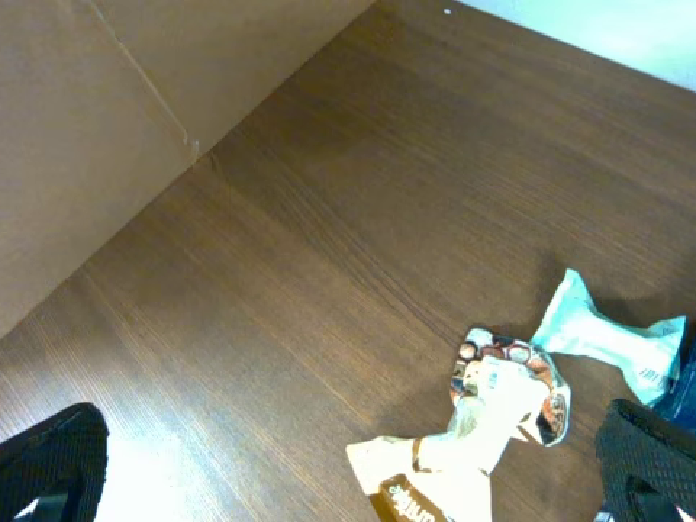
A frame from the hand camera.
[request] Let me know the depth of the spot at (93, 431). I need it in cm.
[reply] 8.3 cm.
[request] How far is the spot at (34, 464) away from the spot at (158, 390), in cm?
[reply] 46.8 cm.
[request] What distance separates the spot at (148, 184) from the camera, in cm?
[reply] 60.6 cm.
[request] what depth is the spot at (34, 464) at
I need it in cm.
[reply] 7.0 cm.
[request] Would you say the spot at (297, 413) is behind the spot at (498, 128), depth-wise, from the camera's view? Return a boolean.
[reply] False
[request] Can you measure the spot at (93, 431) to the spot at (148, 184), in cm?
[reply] 57.7 cm.
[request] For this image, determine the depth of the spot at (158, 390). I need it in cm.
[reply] 50.1 cm.
